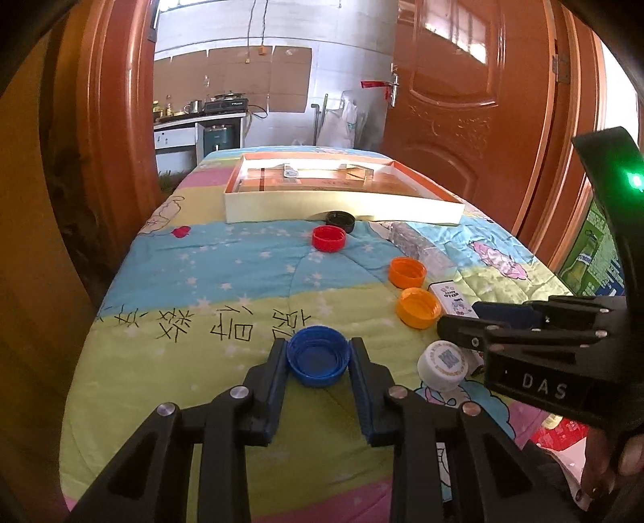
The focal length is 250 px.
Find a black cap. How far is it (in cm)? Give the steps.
Position in the image: (338, 218)
Edge pixels: (327, 214), (354, 226)
Size in pixels = √((354 - 327)² + (226 - 214)²) = 30 px
Actual size ≈ 3.1 cm
Depth = focal length × actual size / size in pixels = 250 × 3.1 / 30 = 25.8 cm
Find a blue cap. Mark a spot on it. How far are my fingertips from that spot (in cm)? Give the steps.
Where the fingertips would meet: at (319, 345), depth ≈ 13.1 cm
Blue cap: at (316, 351), depth ≈ 12.0 cm
Forward = object depth - fingertip depth = 12.0 - 13.1 = -1.1 cm
Right of the fingertips ≈ -0.1 cm
Down from the fingertips ≈ 0.0 cm
Total distance = √(forward² + right² + down²) = √((-1.1)² + (-0.1)² + 0.0²) = 1.1 cm
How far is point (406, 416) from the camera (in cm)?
6.4
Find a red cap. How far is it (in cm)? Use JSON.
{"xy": [329, 238], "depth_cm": 22.8}
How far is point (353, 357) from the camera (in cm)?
10.4
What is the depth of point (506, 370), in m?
0.068
